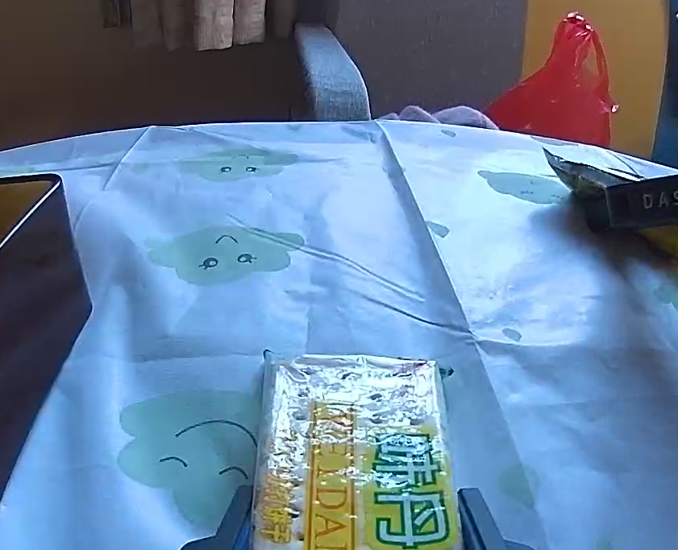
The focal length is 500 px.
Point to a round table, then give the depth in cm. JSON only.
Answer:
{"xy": [287, 256], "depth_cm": 20.9}

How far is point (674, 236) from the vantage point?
224mm

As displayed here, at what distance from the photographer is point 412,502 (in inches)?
3.90

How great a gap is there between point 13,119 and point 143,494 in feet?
4.62

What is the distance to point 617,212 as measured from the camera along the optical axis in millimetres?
209

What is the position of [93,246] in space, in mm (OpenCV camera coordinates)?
(-114, -18, 212)

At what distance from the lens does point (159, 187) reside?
260 mm

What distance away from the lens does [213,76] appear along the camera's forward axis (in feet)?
3.69

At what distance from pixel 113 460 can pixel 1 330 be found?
0.05m

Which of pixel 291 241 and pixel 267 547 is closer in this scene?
pixel 267 547

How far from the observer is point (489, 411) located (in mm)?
145

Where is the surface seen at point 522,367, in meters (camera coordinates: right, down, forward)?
(0.064, 0.031, 0.162)

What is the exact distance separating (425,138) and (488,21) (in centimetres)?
70.9

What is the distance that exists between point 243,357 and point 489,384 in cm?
8.2

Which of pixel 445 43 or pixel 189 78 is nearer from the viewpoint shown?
pixel 445 43

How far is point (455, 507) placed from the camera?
0.10 metres

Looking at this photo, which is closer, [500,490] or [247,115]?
[500,490]

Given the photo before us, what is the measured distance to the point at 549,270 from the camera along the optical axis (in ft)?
0.70
